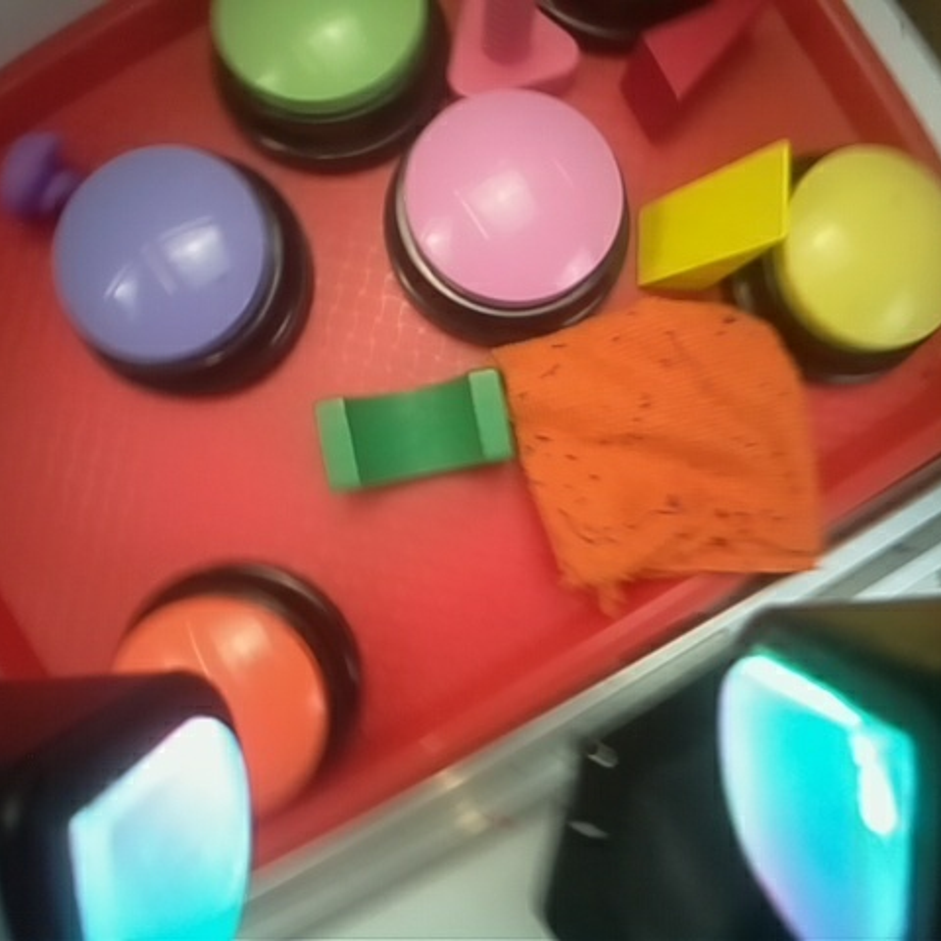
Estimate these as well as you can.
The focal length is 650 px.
Prompt: What's the block's width?
[1] 105 mm
[2] 16 mm
[3] 29 mm
[4] 56 mm
Response: 3

Prompt: Can u tell how long the block is
[1] 37 mm
[2] 60 mm
[3] 99 mm
Response: 2

